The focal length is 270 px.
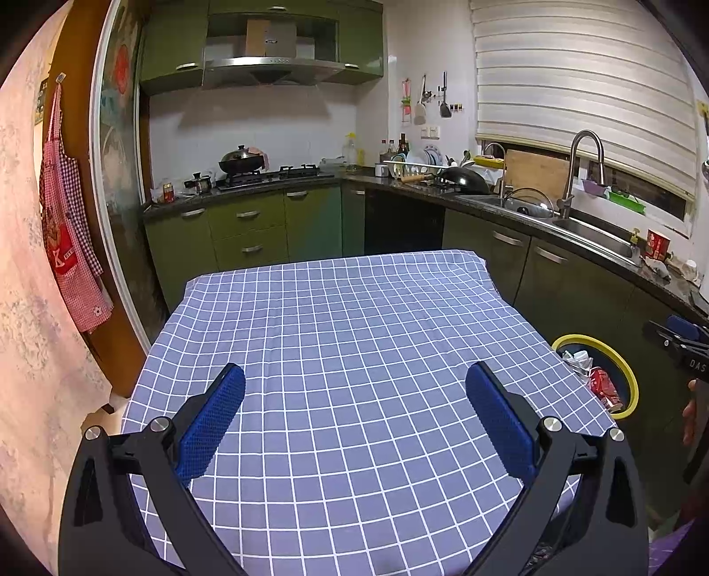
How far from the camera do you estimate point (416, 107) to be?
5.259ft

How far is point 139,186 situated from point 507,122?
7.304 ft

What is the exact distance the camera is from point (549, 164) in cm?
100.0

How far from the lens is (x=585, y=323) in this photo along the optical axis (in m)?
0.631

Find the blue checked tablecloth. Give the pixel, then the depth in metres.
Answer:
(355, 319), 0.437 metres

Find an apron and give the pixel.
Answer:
(67, 222)

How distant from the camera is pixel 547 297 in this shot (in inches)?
29.60

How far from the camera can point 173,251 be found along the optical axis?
1327 mm

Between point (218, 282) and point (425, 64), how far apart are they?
6.463 feet

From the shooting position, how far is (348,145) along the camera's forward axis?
7.028 ft

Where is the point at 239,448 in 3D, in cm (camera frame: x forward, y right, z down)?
(23.1, -11.6, 16.2)

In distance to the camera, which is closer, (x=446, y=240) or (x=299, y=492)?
(x=299, y=492)

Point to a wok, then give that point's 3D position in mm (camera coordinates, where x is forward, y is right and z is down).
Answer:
(242,162), at (1488, -693, -820)

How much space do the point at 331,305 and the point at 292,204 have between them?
1.308m

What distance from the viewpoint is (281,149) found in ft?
6.174

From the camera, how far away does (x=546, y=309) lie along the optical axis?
0.766m

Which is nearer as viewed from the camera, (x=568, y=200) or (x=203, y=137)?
(x=568, y=200)

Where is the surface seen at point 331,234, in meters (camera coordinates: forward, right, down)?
(1.823, -0.139, -0.389)

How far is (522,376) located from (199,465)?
0.379 meters

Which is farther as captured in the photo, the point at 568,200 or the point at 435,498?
the point at 568,200
